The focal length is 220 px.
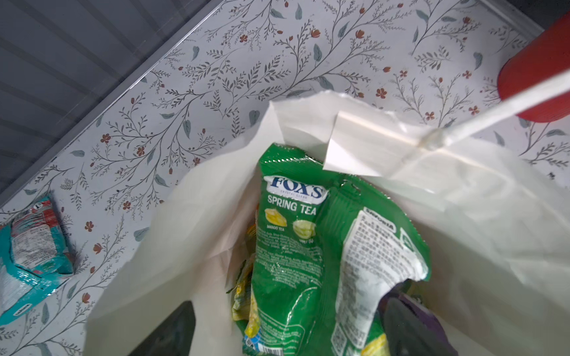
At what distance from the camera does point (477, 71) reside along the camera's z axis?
341 millimetres

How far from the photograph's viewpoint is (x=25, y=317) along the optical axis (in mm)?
371

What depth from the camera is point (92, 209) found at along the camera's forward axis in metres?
0.390

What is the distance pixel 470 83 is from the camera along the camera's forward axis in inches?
13.37

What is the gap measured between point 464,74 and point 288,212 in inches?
14.96

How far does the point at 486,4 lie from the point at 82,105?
2.399 ft

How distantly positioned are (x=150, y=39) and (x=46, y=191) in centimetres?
32.0

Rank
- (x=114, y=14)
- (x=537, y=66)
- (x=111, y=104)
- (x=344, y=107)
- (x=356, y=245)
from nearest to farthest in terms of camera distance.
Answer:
(x=344, y=107)
(x=356, y=245)
(x=537, y=66)
(x=114, y=14)
(x=111, y=104)

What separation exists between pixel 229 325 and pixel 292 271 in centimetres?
9.3

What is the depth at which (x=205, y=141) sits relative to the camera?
0.383 metres

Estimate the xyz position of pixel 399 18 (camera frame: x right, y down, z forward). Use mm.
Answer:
(190, -248, 375)

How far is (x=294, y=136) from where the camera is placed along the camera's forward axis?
12.3 centimetres

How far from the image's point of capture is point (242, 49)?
405mm

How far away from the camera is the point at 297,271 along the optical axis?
151mm

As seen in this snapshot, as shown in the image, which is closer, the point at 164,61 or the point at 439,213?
the point at 439,213

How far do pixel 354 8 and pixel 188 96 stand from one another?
32.1 centimetres

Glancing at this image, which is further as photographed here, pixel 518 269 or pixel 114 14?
pixel 114 14

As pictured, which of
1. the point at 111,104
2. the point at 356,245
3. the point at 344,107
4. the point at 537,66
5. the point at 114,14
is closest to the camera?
the point at 344,107

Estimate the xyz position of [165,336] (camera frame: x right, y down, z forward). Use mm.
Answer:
(-39, 49, 72)

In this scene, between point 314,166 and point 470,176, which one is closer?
point 470,176

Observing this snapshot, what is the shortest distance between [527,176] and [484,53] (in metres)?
0.378

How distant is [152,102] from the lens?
411mm

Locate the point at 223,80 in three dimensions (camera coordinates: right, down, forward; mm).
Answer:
(-108, -159, 400)
